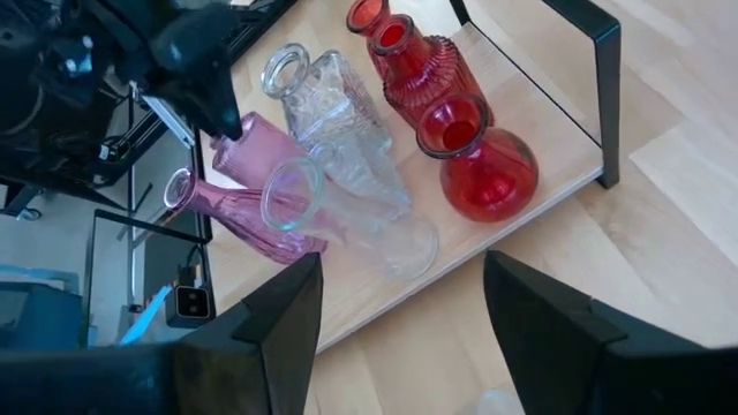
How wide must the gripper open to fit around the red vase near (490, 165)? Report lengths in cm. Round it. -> 6
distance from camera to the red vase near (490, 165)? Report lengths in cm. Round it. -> 24
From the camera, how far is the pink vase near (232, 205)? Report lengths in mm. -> 310
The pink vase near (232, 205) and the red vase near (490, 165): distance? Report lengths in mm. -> 204
